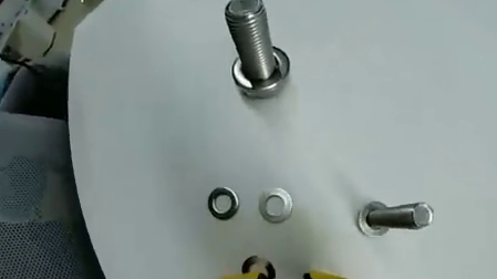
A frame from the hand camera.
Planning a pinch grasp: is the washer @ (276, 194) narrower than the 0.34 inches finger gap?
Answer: Nope.
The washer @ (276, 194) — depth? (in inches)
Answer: 5.3 inches.
